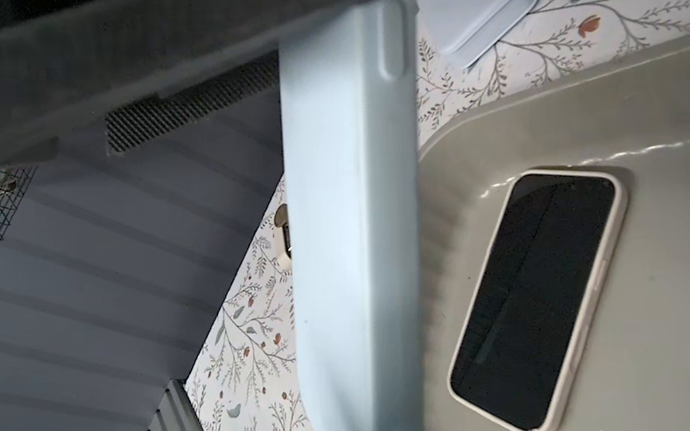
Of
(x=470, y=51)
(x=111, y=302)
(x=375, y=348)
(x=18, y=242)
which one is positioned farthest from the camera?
(x=111, y=302)

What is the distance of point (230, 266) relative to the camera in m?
0.669

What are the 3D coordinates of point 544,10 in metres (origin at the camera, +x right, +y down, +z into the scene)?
(0.159, -0.153, 0.411)

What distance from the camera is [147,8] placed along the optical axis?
0.215 feet

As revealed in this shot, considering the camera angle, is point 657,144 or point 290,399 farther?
point 290,399

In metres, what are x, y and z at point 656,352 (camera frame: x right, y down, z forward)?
(0.160, 0.066, 0.259)

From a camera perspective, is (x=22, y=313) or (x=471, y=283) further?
(x=22, y=313)

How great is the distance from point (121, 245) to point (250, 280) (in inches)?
6.08

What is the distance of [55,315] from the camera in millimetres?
563

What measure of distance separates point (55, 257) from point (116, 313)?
0.094 metres

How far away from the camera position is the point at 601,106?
0.285 m

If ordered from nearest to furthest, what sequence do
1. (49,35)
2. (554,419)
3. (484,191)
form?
1. (49,35)
2. (554,419)
3. (484,191)

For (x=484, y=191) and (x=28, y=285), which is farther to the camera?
(x=28, y=285)

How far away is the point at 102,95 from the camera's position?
65 mm

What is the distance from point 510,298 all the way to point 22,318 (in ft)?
1.689

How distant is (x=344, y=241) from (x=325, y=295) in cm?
1.7

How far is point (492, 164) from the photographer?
1.165ft

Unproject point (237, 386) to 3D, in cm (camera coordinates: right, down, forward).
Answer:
(-12.0, 17.7, 54.9)

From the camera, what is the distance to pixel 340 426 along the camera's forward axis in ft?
0.320

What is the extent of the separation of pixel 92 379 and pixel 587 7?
62.9 centimetres

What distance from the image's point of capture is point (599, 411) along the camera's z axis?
269 mm

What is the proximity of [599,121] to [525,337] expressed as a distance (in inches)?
4.93

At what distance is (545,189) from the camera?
1.088ft
